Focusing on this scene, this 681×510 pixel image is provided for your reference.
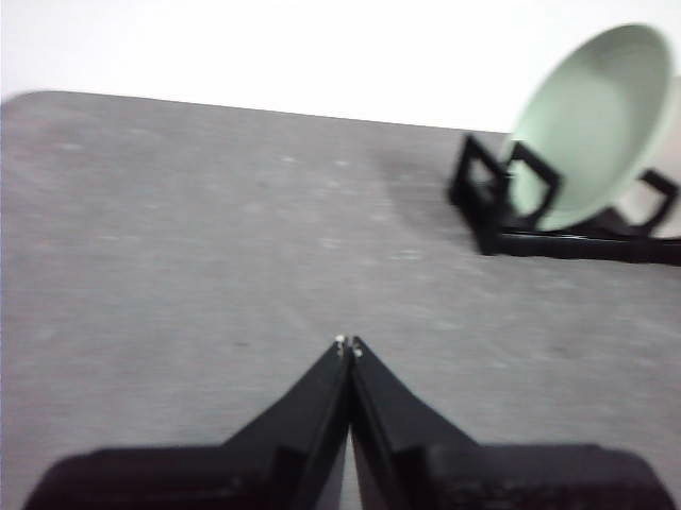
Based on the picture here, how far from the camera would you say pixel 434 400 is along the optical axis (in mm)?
289

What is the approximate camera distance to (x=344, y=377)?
0.109m

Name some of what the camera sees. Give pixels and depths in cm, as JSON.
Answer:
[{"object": "rack", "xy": [564, 235], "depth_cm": 45.9}]

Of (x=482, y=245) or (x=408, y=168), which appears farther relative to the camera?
(x=408, y=168)

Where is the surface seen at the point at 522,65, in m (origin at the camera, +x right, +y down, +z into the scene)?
(0.275, -0.301, 0.767)

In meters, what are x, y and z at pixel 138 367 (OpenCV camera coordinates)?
(-0.121, 0.064, 0.280)

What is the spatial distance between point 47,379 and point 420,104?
663mm

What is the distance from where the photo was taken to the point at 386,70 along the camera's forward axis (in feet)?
2.431

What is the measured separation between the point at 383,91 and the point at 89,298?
567 millimetres

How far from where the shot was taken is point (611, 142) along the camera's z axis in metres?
0.444

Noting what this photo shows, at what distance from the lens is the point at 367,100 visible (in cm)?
76.2

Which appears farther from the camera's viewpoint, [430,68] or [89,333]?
[430,68]

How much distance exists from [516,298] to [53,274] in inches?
13.66

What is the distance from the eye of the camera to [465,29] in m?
0.724

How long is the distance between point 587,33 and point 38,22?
2.596 ft

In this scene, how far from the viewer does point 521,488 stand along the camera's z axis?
5.2 centimetres

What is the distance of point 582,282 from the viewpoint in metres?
0.428

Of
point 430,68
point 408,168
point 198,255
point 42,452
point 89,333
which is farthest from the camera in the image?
point 430,68
